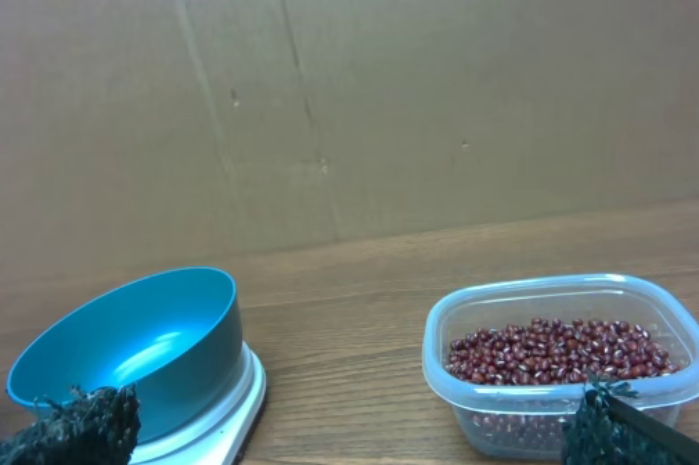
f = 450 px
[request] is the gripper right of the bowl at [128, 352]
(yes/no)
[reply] yes
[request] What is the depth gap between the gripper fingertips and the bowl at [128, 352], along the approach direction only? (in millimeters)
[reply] 256mm
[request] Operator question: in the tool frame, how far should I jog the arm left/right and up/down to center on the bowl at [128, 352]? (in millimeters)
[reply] left by 212mm, down by 184mm
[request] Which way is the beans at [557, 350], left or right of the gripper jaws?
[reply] right
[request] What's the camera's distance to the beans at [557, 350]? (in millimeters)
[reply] 300mm
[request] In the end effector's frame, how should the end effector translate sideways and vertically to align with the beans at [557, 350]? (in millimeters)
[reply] right by 132mm, down by 117mm
